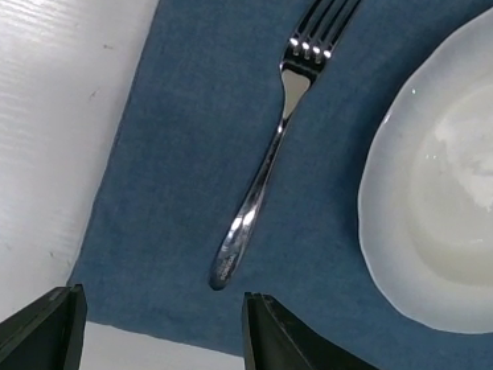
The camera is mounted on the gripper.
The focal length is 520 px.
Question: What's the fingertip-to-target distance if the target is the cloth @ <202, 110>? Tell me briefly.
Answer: approx 165 millimetres

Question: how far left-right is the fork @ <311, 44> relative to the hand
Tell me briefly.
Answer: About 75 millimetres right, I think.

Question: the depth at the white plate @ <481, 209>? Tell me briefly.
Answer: Around 334 millimetres.

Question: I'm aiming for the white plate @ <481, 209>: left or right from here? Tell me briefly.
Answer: Should be right.

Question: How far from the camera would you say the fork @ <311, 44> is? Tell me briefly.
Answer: 279 millimetres or so.

